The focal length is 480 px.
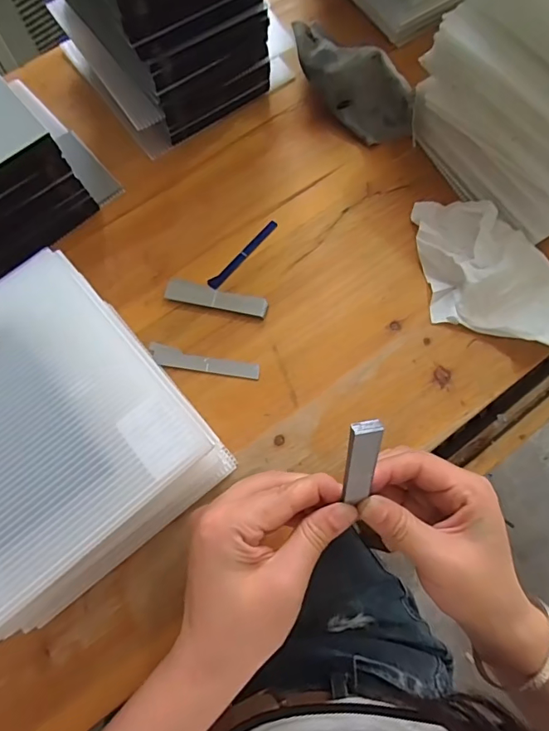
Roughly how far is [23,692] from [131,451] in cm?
18.8

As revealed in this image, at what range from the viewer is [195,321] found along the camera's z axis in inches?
14.91

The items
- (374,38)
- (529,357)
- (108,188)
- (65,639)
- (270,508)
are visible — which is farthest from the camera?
(374,38)

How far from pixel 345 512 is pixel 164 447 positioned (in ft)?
0.346

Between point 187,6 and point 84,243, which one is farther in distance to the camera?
point 84,243

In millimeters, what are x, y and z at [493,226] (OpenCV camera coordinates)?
(174, -110, 384)

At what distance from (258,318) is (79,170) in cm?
20.3

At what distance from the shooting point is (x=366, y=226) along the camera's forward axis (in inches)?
16.00

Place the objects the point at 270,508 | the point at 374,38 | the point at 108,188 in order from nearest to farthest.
the point at 270,508 → the point at 108,188 → the point at 374,38

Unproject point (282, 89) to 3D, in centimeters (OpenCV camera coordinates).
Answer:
(0.7, -25.7, 45.0)

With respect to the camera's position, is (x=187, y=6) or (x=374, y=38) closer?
(x=187, y=6)

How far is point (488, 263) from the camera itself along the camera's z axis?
1.222ft

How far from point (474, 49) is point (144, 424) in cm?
33.5

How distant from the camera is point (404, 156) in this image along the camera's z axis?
0.423m

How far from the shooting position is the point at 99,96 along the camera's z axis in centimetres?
43.7

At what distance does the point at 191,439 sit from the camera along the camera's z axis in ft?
0.842

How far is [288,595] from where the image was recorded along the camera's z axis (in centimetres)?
25.0

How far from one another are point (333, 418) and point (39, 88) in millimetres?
394

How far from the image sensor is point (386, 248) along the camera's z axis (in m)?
0.400

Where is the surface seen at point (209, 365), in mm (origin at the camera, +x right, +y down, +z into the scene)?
(-50, 0, 368)

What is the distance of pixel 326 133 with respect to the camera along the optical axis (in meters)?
0.431

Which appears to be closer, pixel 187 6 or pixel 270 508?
pixel 270 508

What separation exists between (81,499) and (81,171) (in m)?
0.291
